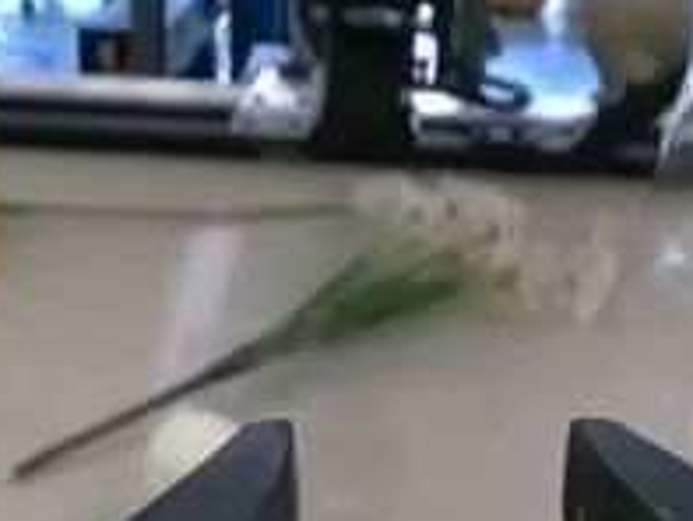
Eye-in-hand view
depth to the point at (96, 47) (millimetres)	2623
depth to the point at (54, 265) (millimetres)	547
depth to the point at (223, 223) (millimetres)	605
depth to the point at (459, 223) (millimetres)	534
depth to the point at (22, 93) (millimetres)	766
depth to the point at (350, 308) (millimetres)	485
